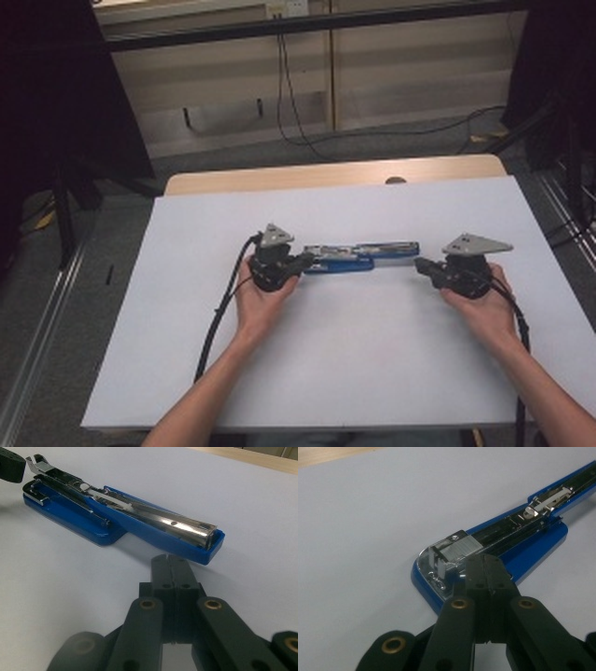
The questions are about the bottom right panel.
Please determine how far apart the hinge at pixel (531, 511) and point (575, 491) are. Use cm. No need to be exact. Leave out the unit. 6
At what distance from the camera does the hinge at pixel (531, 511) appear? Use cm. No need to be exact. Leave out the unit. 14
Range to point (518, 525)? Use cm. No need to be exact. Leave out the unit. 14
